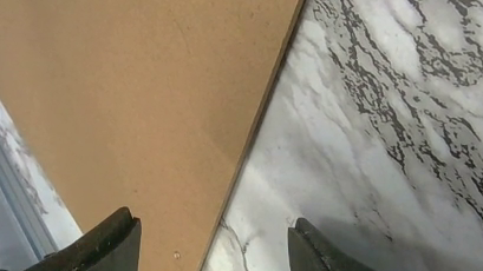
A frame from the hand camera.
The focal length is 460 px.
To grasp the brown board seen at (141, 2), the jaws have to slide left.
The gripper's remaining advance to be level with the brown board seen at (141, 2) is 0.100 m.
